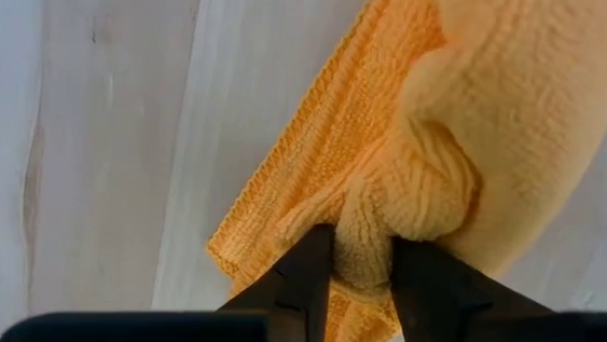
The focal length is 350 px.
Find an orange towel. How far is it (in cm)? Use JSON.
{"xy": [435, 148], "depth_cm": 9.0}
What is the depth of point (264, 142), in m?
0.104
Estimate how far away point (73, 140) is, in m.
0.107
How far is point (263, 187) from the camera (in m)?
0.108
